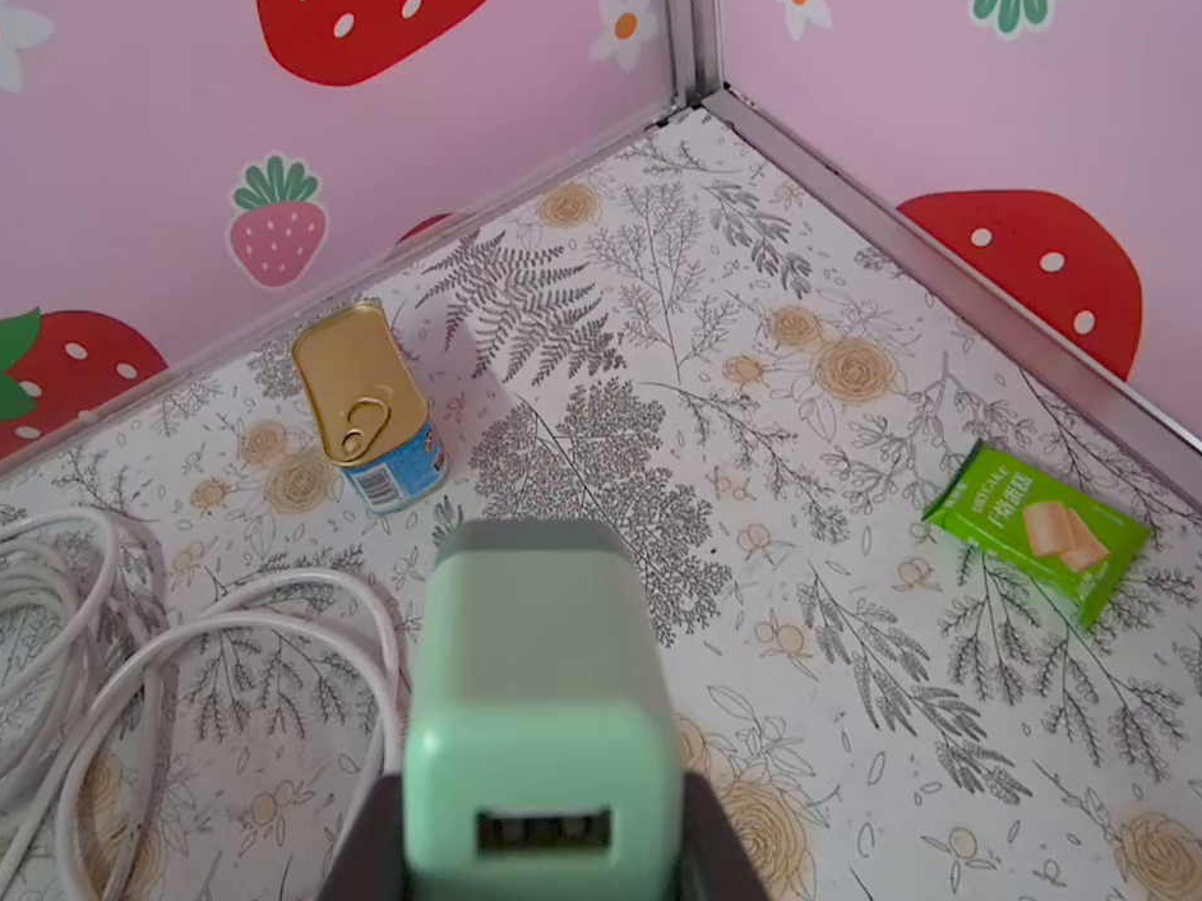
**Sanity check: how long is the small can @ <366, 400> really in millimetres?**
~108 mm

**Quick one: is the small can @ <366, 400> under 110 mm wide?**
yep

**Which lies at the greater depth: the pale green plug @ <545, 788> or the small can @ <366, 400>?**
the small can

**Let me check the distance from the small can @ <366, 400> to the pale green plug @ <545, 788>. Use millimetres.**
~371 mm

